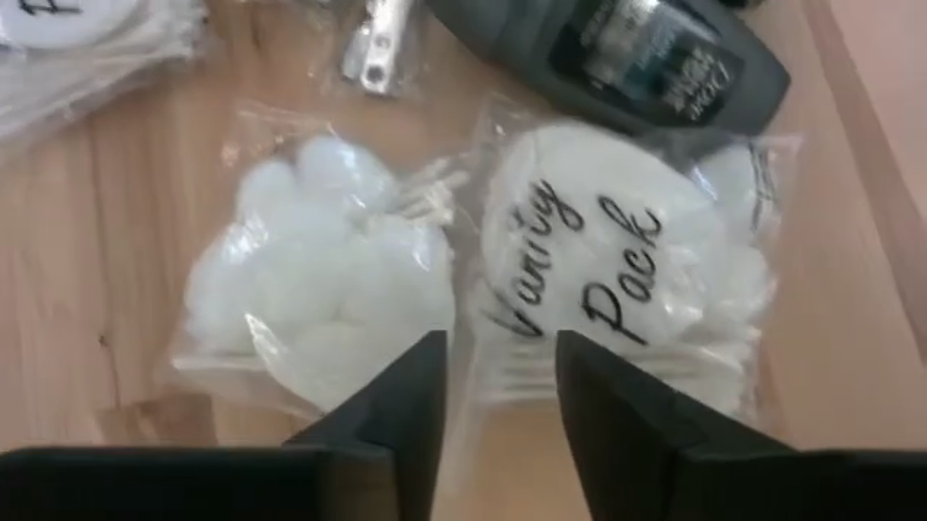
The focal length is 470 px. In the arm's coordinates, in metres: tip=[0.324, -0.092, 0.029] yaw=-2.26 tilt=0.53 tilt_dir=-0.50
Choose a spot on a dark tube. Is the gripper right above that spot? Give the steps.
Dark tube: pixel (623, 52)
Spot straight below the gripper: (511, 346)
Offset right in the picture ~ 0.032 m
Offset up in the picture ~ 0.078 m
Picture right, in the arm's axes = (cos(yaw), sin(yaw)) = (cos(-2.26), sin(-2.26)) = (-0.636, -0.772)
Picture up, in the arm's axes = (-sin(yaw), cos(yaw)) = (0.772, -0.636)
Move = offset right * picture right + offset up * picture up = 0.032 * (-0.636, -0.772) + 0.078 * (0.772, -0.636) = (0.040, -0.074) m
Goal = tip + move = (0.324, -0.092) + (0.040, -0.074) = (0.364, -0.166) m
Distance to move = sqrt(0.040**2 + (-0.074)**2) = 0.084 m
Lined up (within 0.02 m)? 0.084 >= 0.02, so no
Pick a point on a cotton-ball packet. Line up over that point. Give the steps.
Cotton-ball packet: pixel (313, 290)
Spot straight below the gripper: (511, 346)
Offset right in the picture ~ -0.051 m
Offset up in the picture ~ 0.015 m
Picture right, in the arm's axes = (cos(yaw), sin(yaw)) = (cos(-2.26), sin(-2.26)) = (-0.636, -0.772)
Picture up, in the arm's axes = (-sin(yaw), cos(yaw)) = (0.772, -0.636)
Move = offset right * picture right + offset up * picture up = -0.051 * (-0.636, -0.772) + 0.015 * (0.772, -0.636) = (0.044, 0.030) m
Goal = tip + move = (0.324, -0.092) + (0.044, 0.030) = (0.368, -0.062) m
Distance to move = sqrt(0.044**2 + 0.030**2) = 0.053 m
Lined up already (within 0.02 m)? 0.053 >= 0.02, so no
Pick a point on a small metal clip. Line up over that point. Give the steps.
Small metal clip: pixel (380, 42)
Spot straight below the gripper: (511, 346)
Offset right in the picture ~ -0.043 m
Offset up in the picture ~ 0.102 m
Picture right, in the arm's axes = (cos(yaw), sin(yaw)) = (cos(-2.26), sin(-2.26)) = (-0.636, -0.772)
Picture up, in the arm's axes = (-sin(yaw), cos(yaw)) = (0.772, -0.636)
Move = offset right * picture right + offset up * picture up = -0.043 * (-0.636, -0.772) + 0.102 * (0.772, -0.636) = (0.106, -0.032) m
Goal = tip + move = (0.324, -0.092) + (0.106, -0.032) = (0.430, -0.124) m
Distance to move = sqrt(0.106**2 + (-0.032)**2) = 0.111 m
Lined up already (within 0.02 m)? 0.111 >= 0.02, so no
